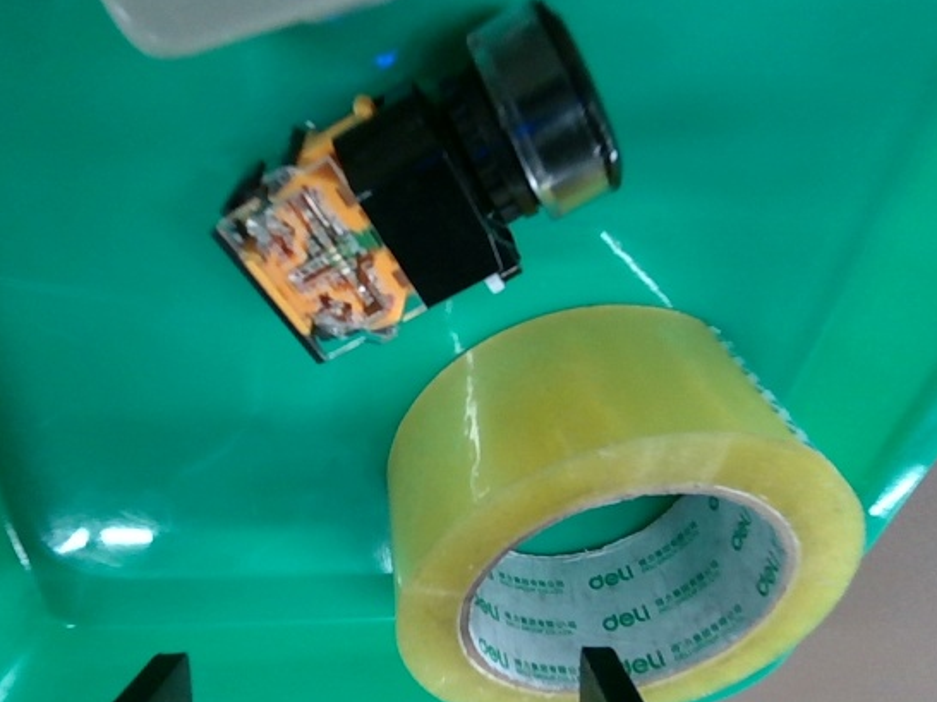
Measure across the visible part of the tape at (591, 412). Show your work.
Actual size ≈ 10.1 cm
Edges: (394, 529), (853, 494)
Size in the image = sqrt((853 - 394)^2 + (529 - 494)^2) = 460 px
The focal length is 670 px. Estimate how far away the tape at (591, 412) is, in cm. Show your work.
Depth = focal length * actual size / size in the image = 670 * 10.1 / 460 = 14.7 cm
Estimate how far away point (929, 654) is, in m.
0.290
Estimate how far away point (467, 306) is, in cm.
15.7
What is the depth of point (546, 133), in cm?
10.4
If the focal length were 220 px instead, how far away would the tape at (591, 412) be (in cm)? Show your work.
Depth = focal length * actual size / size in the image = 220 * 10.1 / 460 = 4.8 cm
